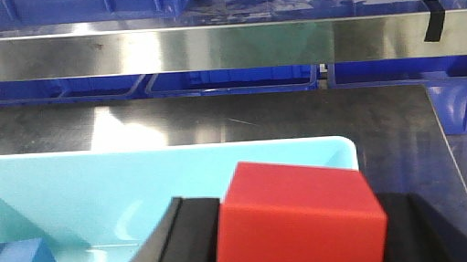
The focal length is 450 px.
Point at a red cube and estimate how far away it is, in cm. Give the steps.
Location: (302, 238)
Edge pixels: (217, 248), (382, 259)
Size in the image = √((382 − 217)² + (259 − 248)²) = 165 px
Actual size ≈ 3.3 cm
Depth = focal length × actual size / size in the image = 450 × 3.3 / 165 = 9.0 cm
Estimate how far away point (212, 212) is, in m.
0.098
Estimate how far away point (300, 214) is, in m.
0.088
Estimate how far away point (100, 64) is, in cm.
57.1
